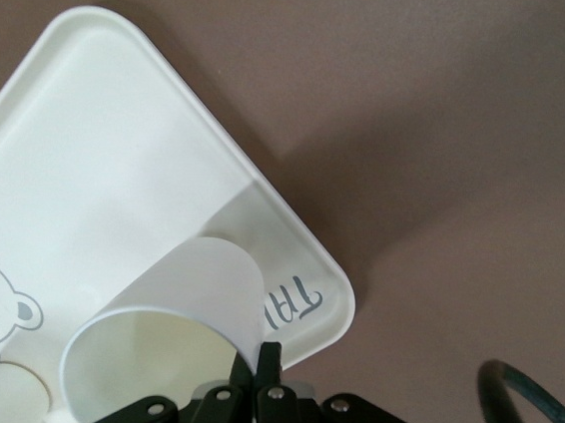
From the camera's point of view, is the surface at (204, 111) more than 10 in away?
No.
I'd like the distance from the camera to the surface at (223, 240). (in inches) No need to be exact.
Around 8 in.
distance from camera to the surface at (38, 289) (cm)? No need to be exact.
Around 26 cm.
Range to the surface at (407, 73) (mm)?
Around 181 mm.
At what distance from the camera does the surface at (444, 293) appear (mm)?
Around 216 mm.
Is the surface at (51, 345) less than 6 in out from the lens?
No.
